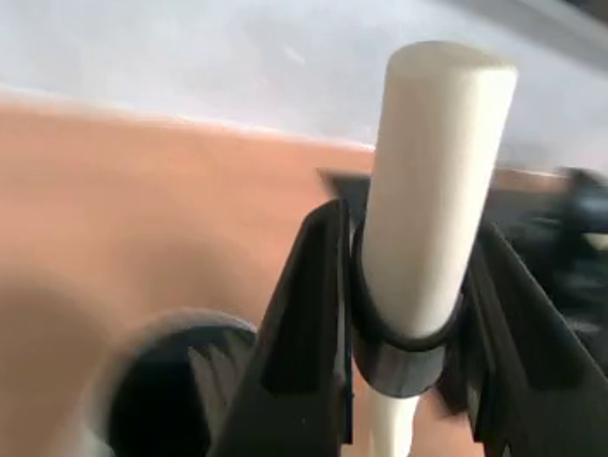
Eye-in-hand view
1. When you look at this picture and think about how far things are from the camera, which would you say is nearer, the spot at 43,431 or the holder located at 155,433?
the holder located at 155,433
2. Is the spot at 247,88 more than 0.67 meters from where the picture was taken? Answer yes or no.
yes
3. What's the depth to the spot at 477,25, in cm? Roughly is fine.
91 centimeters
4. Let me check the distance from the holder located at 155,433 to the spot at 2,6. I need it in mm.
533 millimeters
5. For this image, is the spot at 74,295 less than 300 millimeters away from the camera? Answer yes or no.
no
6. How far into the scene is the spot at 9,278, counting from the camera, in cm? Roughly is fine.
55 centimeters
